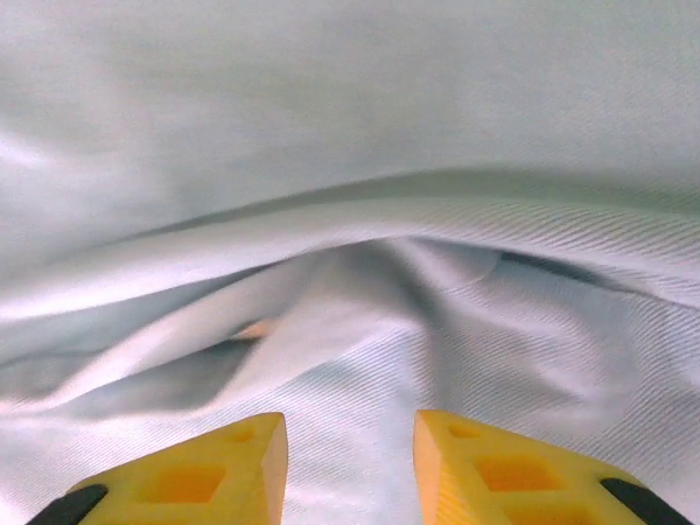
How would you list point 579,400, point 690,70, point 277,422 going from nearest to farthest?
point 277,422 < point 690,70 < point 579,400

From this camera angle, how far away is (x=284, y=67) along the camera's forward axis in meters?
0.146

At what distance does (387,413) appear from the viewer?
17.0 centimetres

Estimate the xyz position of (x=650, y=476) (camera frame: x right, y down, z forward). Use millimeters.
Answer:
(101, 72, 152)

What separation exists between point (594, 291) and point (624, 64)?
65mm

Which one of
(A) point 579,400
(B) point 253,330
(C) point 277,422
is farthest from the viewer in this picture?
(B) point 253,330

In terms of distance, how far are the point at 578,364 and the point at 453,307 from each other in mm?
44

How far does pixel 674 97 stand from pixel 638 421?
3.95 inches

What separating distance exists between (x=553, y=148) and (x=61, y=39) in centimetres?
17.3

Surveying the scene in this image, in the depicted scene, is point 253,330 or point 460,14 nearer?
point 460,14

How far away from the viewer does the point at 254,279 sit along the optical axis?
16.7 centimetres

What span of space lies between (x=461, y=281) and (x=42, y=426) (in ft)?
0.694

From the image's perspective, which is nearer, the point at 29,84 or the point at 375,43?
the point at 375,43

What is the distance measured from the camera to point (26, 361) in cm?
20.9

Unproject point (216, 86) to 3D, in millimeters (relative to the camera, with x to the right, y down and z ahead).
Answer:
(-45, -59, 153)

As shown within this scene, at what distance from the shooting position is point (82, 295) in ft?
0.622

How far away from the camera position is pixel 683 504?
152 millimetres

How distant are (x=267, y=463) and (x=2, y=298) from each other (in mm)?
193

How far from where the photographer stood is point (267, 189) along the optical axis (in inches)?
6.21

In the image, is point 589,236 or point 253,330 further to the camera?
point 253,330

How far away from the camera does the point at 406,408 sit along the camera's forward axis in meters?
0.167

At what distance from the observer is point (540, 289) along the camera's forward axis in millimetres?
145

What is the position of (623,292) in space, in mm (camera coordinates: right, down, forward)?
(84, 9, 139)
